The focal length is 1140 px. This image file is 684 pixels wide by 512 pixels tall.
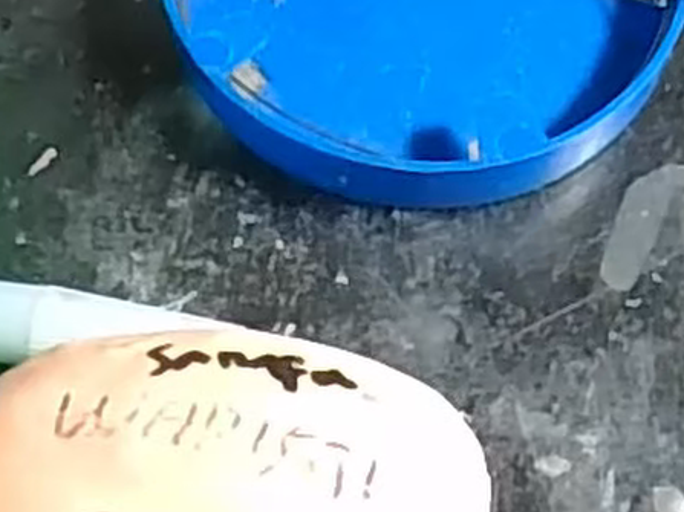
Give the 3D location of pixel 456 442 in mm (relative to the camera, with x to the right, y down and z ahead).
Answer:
(14, 22, 137)

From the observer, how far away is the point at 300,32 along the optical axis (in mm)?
176

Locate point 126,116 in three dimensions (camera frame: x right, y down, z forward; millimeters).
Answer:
(-33, -21, 174)

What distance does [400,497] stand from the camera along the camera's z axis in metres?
0.13

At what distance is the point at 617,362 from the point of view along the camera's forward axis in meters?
0.16

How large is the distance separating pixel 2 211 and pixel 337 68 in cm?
5.4

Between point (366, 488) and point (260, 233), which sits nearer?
point (366, 488)

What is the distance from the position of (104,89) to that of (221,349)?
0.06 metres

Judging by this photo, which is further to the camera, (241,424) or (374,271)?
(374,271)

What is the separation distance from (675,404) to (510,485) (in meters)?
0.03

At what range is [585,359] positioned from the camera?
0.16 m

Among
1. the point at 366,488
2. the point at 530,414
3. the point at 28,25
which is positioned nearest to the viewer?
the point at 366,488

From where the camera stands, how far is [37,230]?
6.55 inches

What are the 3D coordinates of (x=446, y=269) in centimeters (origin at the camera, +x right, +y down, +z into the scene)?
(1.5, 0.2, 16.4)

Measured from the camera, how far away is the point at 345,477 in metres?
0.13

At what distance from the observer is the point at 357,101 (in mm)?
171

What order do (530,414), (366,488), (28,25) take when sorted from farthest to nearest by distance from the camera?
1. (28,25)
2. (530,414)
3. (366,488)

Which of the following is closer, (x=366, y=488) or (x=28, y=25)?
(x=366, y=488)

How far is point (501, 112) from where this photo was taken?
0.17 metres

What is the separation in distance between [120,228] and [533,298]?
0.200 feet

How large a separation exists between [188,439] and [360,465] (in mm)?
19

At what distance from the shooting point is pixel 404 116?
0.17 m

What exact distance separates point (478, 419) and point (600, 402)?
0.02 metres
